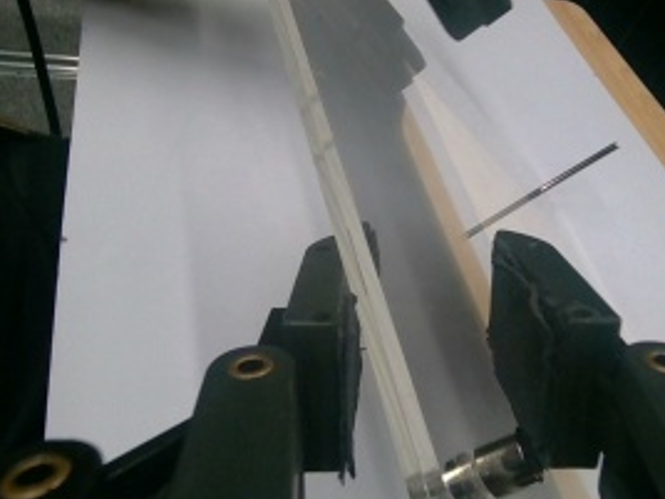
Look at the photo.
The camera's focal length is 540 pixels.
depth to point [261, 301] - 12.4 in
point [35, 433] depth - 12.8 in
point [527, 8] camera range - 24.3 in
which farther point [172, 6] vs point [261, 304] - Point [172, 6]
point [105, 366] z-depth - 10.8 in
lens-to-point [162, 157] distance - 14.1 in
